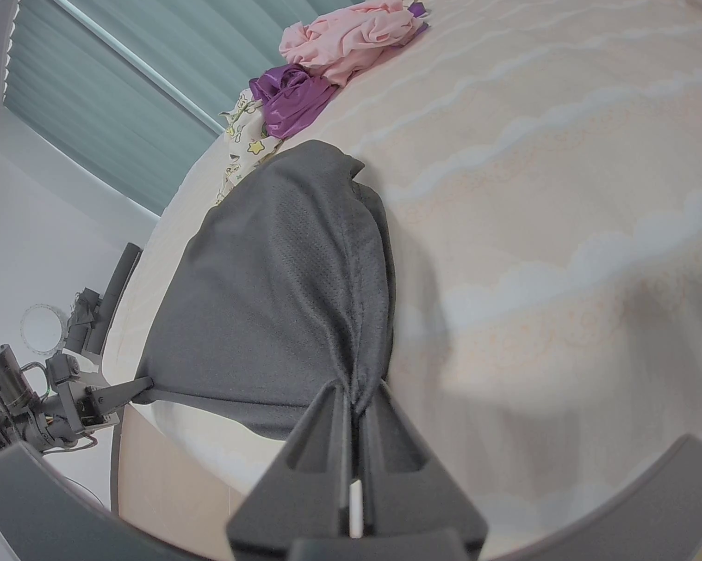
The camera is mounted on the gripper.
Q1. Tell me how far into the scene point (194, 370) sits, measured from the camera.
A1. about 17.1 cm

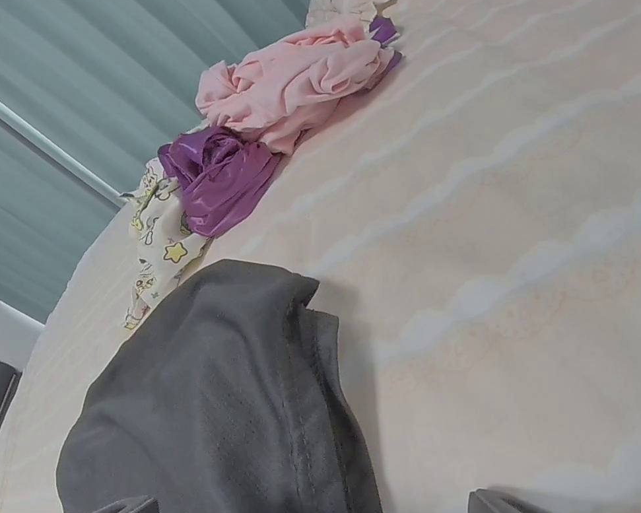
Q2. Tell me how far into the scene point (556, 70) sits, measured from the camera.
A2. about 19.1 cm

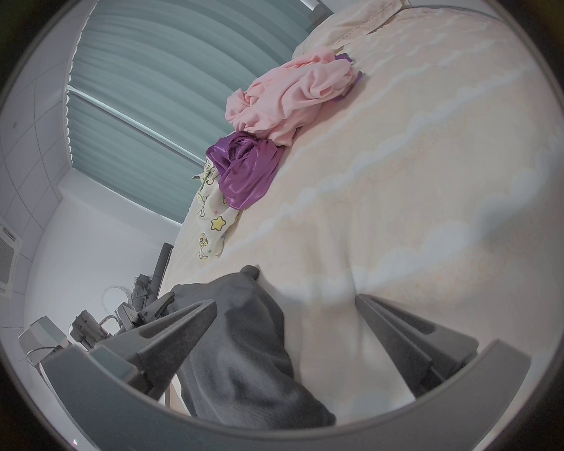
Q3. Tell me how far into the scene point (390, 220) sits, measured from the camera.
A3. about 7.4 cm

